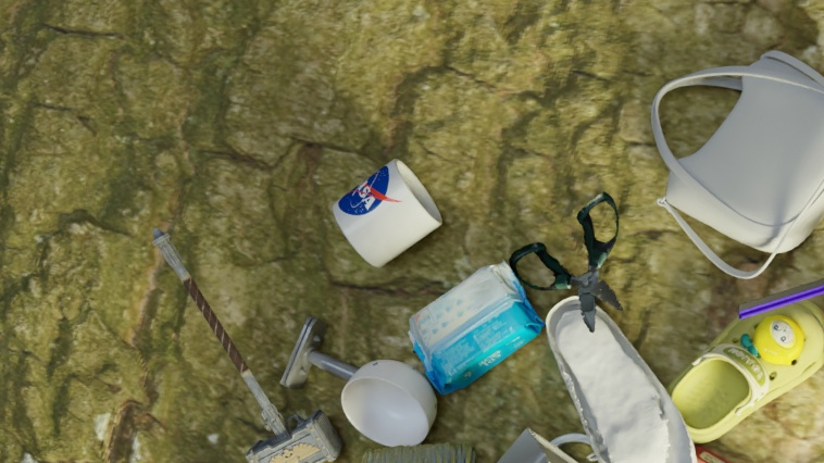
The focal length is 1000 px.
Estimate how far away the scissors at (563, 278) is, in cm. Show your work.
Opposite edges: (518, 280), (618, 211)
Physical size across the line of sight ≈ 12.8 cm
Size in the image = √((618 − 518)² + (280 − 211)²) = 121 px
Distance = focal length × physical size ÷ size in the image = 1000 × 12.8 ÷ 121 = 105.8 cm
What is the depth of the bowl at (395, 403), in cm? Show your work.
Opposite edges: (341, 403), (437, 403)
Physical size across the line of sight ≈ 10.7 cm
Size in the image = 437 − 341 = 96 px
Distance = focal length × physical size ÷ size in the image = 1000 × 10.7 ÷ 96 = 111.5 cm
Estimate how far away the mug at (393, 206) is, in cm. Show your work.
Opposite edges: (347, 240), (423, 186)
Physical size across the line of sight ≈ 10.9 cm
Size in the image = √((423 − 347)² + (240 − 186)²) = 93 px
Distance = focal length × physical size ÷ size in the image = 1000 × 10.9 ÷ 93 = 117.2 cm
